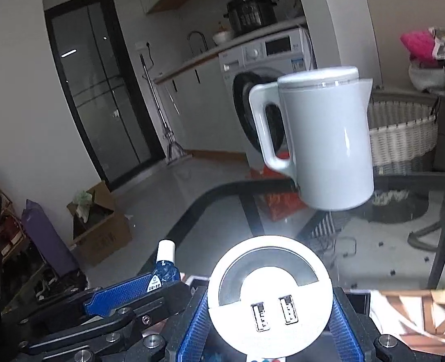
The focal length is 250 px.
> Which of point (368, 183) and point (303, 269) is at the greater distance from the camera? Tell me briefly.
My answer is point (368, 183).
> Looking at this photo, what's the depth of point (83, 282)? [cm] Tell me briefly.
Maybe 74 centimetres.
> What's the camera's distance to point (199, 119)? [cm] Tell me briefly.
218 centimetres from the camera.
> Estimate depth: point (198, 105). [cm] Tell me briefly.
I'd say 207 centimetres.
> What distance separates point (136, 108) from the camera? [cm] Tell me briefly.
Close to 242 centimetres.
> What is the distance between the camera and point (275, 122)? [cm] Tell me briefly.
Estimated at 123 centimetres.
> I need the actual distance from point (368, 183) to point (275, 122), not the on-screen one. [cm] Tell me briefly.
Estimated: 90 centimetres.
